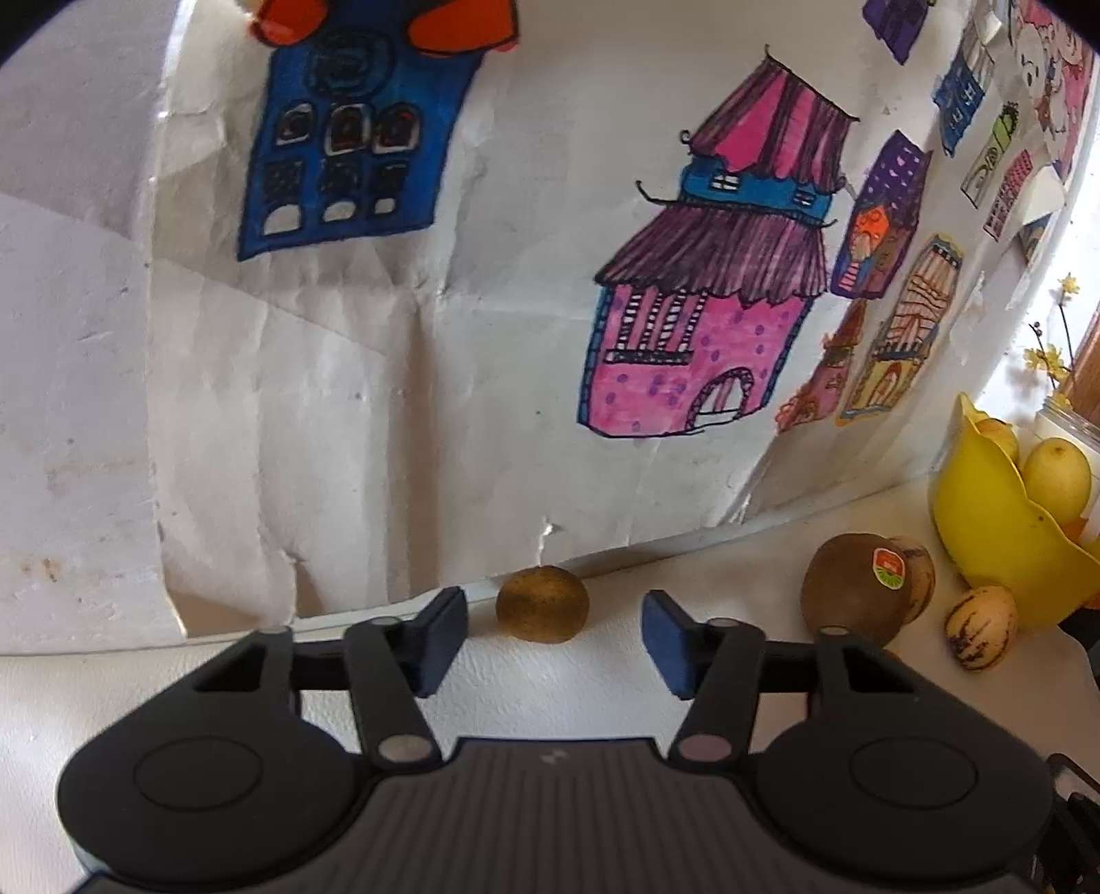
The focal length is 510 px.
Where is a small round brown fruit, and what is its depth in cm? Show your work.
Position in the image: (544, 604)
Opposite edges: (495, 604), (590, 604)
Size in pixels = 590 − 495 = 95 px
Real size ≈ 3.1 cm
Distance from the camera = focal length × real size ÷ size in pixels = 510 × 3.1 ÷ 95 = 16.6 cm
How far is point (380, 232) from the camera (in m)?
0.08
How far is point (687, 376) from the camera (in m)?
0.14
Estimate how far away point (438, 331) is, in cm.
9.9
